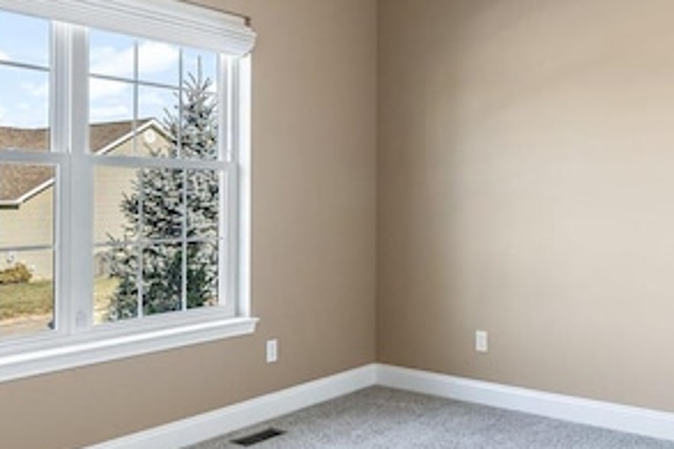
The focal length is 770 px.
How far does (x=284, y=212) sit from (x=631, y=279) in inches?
74.2

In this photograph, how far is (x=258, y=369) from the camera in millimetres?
4170

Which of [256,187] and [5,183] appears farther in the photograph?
[256,187]

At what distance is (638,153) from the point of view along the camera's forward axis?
3.86 metres

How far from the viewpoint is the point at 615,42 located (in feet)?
12.8

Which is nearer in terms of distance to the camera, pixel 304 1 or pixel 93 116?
pixel 93 116

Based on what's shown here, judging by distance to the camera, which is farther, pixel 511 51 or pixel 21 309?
pixel 511 51

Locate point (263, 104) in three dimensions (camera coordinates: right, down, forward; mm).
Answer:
(-387, -645, 4154)

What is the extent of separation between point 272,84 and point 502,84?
4.28ft

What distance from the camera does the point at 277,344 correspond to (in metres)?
4.27

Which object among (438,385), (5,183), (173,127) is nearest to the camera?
(5,183)

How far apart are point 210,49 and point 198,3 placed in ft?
0.74

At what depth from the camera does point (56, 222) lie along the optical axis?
3402mm

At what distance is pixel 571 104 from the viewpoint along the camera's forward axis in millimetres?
4087

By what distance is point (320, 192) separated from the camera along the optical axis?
4.54 m

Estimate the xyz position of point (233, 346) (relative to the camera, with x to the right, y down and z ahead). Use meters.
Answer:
(-0.52, 0.62, 4.03)

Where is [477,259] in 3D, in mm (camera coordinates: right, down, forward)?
(826, 197, 4493)

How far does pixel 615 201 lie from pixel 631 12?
3.20 ft

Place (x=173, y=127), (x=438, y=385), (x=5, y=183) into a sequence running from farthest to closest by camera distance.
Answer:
(x=438, y=385)
(x=173, y=127)
(x=5, y=183)

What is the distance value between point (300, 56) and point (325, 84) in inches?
10.1

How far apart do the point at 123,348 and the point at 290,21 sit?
1968mm

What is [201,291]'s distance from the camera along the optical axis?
4036 millimetres

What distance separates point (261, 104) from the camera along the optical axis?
13.6ft
